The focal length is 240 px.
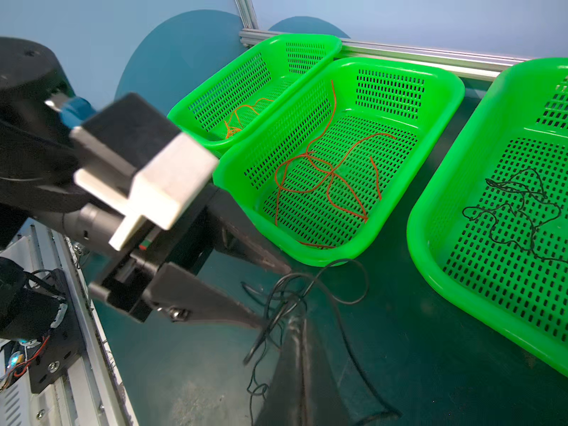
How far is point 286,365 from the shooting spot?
7.3 cm

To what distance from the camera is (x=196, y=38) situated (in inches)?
26.61

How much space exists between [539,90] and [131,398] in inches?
27.23

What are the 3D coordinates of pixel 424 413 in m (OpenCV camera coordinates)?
(0.141, 0.186, 0.243)

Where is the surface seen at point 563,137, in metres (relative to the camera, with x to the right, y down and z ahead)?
(0.422, -0.105, 0.333)

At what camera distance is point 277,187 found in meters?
0.458

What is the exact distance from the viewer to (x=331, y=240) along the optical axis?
1.201 ft

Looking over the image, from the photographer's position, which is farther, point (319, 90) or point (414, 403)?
point (319, 90)

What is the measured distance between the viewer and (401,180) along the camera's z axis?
10.95 inches

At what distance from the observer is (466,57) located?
15.66 inches

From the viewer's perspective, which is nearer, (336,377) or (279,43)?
(336,377)

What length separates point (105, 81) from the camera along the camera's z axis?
0.588 meters

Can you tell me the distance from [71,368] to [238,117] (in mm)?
551

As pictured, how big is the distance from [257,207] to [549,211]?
1.392ft

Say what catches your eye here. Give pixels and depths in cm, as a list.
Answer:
- dark desk (415, 350): 27.0 cm

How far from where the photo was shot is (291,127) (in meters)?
0.465

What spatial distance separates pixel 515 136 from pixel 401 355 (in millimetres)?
370

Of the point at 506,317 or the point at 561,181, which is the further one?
the point at 561,181
